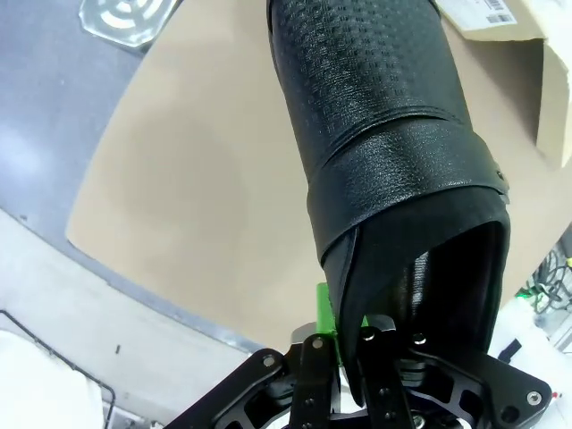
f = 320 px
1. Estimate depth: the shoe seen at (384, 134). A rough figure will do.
About 9 centimeters.
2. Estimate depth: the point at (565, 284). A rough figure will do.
About 62 centimeters.
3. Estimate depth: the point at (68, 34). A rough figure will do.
About 90 centimeters.
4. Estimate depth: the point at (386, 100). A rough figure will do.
About 10 centimeters.
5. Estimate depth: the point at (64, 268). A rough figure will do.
About 134 centimeters.
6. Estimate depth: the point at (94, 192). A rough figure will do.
About 30 centimeters.
